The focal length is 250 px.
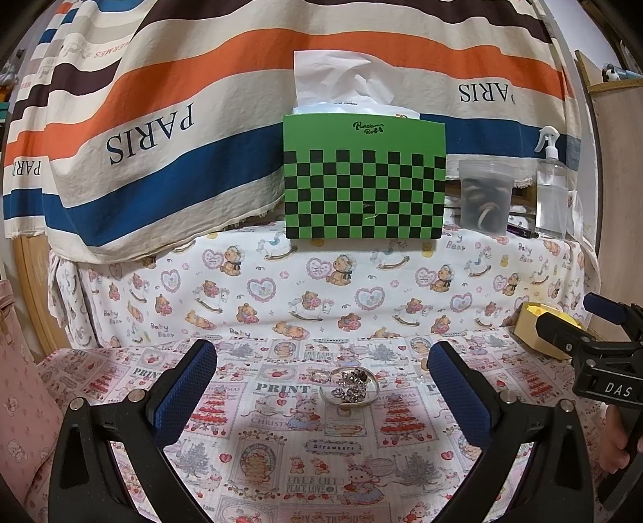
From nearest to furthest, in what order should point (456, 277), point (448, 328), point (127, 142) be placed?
point (127, 142) < point (456, 277) < point (448, 328)

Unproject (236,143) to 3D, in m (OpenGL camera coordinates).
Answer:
(-0.099, 0.139, -0.261)

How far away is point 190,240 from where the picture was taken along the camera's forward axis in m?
0.286

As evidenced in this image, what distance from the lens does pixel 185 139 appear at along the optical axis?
236 millimetres

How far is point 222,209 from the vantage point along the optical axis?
289 millimetres

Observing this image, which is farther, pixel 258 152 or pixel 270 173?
pixel 270 173

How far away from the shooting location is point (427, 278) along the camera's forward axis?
291 millimetres

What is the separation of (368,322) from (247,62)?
0.361 meters

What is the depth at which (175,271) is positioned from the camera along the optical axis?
0.953ft

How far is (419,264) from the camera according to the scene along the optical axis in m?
0.286

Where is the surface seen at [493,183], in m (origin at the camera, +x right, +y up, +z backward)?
(0.235, 0.108, -0.274)

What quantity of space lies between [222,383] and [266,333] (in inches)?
4.14

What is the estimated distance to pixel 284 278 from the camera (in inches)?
11.48

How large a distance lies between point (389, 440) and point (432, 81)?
0.459 m

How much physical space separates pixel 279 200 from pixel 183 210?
134mm

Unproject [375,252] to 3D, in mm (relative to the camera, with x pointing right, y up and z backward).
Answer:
(62, 11, -284)

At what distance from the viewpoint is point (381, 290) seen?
0.294m

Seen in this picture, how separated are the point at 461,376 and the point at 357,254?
218mm

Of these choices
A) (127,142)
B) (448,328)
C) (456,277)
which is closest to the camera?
(127,142)

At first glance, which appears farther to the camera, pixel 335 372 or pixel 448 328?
pixel 448 328

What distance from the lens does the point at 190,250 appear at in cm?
28.6

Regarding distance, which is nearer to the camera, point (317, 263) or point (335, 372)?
point (335, 372)

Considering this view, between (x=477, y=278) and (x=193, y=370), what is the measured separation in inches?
13.19
